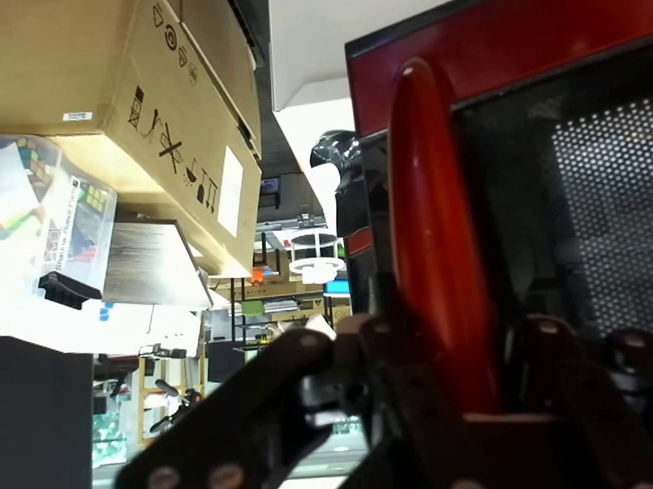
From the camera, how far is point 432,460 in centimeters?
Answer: 7.3 centimetres
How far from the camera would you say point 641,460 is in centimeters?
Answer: 7.2 centimetres
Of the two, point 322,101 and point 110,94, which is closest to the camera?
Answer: point 322,101
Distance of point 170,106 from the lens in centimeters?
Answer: 100.7 centimetres
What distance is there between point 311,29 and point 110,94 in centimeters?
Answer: 59.9 centimetres
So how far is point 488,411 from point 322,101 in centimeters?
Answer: 24.2 centimetres
